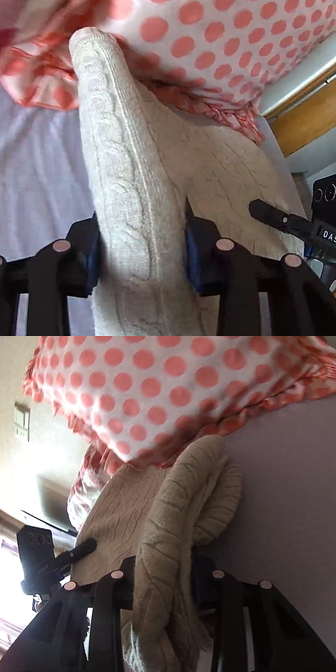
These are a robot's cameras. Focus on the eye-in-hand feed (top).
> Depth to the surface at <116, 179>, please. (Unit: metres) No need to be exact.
About 0.10 m.
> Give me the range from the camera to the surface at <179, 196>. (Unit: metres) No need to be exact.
About 0.11 m.
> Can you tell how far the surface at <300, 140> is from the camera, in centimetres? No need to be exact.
About 137 cm.
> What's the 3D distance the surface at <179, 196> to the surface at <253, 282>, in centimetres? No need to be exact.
About 6 cm.
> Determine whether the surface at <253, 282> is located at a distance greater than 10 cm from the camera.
No.
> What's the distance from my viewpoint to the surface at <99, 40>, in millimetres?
About 159 mm.
